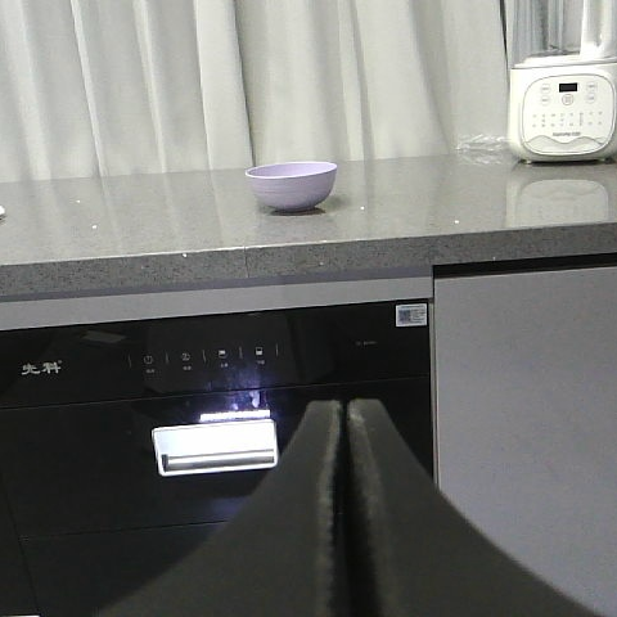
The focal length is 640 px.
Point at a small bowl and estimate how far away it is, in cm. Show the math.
Pixel: (291, 187)
Opposite edges: (250, 186), (332, 186)
Span in pixels = 332 - 250 = 82 px
Physical span ≈ 11.5 cm
Depth = focal length · physical span / span in pixels = 640 · 11.5 / 82 = 89.8 cm
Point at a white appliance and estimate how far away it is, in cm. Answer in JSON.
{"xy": [571, 44], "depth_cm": 114.9}
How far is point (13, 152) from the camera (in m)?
1.353
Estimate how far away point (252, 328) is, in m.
0.813
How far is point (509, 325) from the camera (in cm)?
81.6
